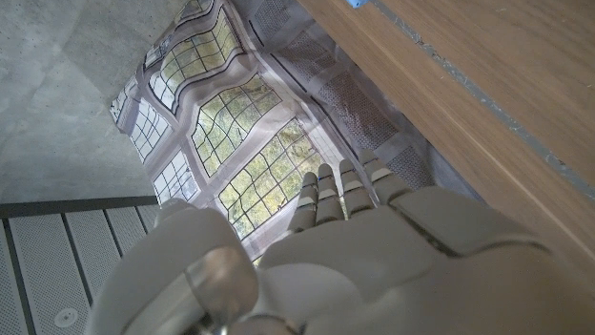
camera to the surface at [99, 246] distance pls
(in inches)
roughly 47.6 in
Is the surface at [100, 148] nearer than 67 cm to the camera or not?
no
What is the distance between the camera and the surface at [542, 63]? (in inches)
roughly 7.3 in
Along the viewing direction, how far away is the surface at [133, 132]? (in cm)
roughly 91.1 cm
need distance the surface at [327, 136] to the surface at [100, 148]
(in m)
roughly 1.265 m
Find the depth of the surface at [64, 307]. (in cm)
roughly 95.2 cm
